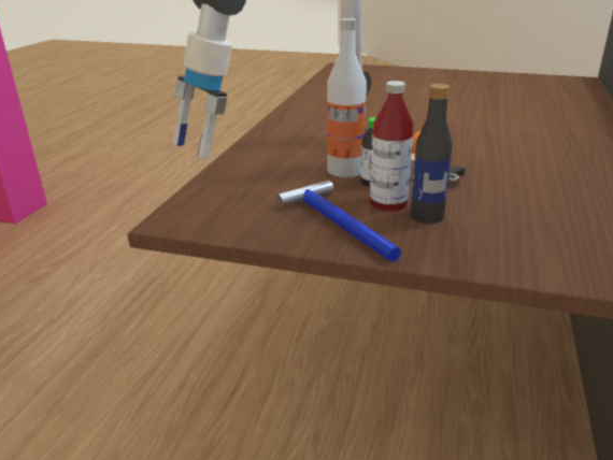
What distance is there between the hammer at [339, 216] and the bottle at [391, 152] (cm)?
14.3
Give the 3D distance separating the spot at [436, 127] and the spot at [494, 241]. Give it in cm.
20.9
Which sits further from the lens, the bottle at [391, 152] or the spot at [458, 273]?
bottle at [391, 152]
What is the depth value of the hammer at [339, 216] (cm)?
93.7
